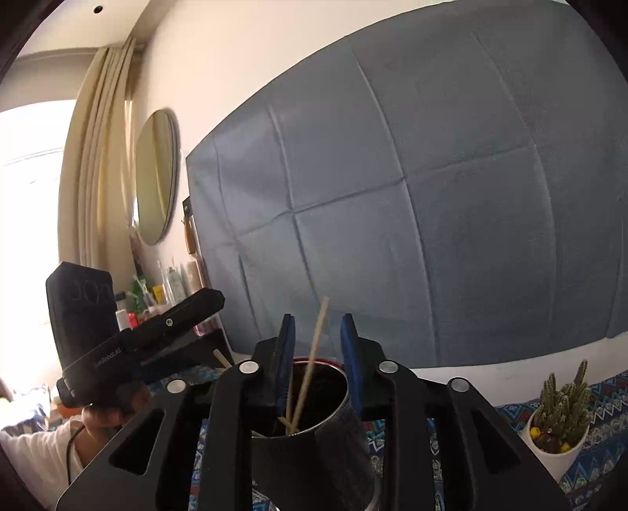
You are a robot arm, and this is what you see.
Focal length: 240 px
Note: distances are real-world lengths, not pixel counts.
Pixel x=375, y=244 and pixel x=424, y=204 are 9.8 centimeters apart.
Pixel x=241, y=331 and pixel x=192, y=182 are 46.0 centimeters apart.
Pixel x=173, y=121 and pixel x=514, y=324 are 108.9 centimeters apart.
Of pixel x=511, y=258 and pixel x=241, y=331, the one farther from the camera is pixel x=241, y=331.
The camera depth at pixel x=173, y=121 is 66.6 centimeters.
